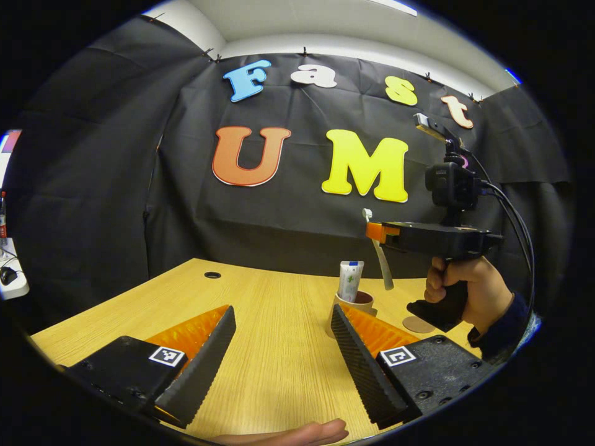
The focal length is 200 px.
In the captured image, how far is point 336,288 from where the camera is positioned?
624 millimetres

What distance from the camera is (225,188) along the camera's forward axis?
74.5 centimetres

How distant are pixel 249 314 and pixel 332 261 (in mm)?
454

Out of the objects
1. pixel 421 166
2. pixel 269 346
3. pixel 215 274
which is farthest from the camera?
pixel 421 166

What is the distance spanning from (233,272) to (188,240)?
28.2 cm

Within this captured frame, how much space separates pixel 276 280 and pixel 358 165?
1.934ft

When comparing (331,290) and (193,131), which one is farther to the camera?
(193,131)

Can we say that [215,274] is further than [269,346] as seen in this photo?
Yes

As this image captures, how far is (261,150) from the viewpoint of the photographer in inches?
29.95

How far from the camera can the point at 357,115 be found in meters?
0.742

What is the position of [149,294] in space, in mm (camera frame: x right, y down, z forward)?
(-355, 196, 350)

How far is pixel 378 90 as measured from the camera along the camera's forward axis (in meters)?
0.737

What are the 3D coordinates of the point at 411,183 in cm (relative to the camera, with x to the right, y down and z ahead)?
(49.1, -19.1, 73.3)

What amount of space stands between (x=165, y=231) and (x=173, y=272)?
301 mm

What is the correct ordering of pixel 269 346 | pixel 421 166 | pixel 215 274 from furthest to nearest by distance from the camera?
pixel 421 166
pixel 215 274
pixel 269 346

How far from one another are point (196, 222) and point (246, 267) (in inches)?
11.52

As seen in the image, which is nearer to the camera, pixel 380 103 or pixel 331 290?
pixel 331 290

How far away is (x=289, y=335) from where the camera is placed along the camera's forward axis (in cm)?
32.4

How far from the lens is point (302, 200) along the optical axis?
0.747 meters

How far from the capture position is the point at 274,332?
0.327 m

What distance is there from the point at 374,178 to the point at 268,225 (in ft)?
1.561

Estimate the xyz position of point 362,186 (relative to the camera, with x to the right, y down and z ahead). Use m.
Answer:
(0.257, -0.165, 0.742)

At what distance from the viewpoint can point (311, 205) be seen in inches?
29.35
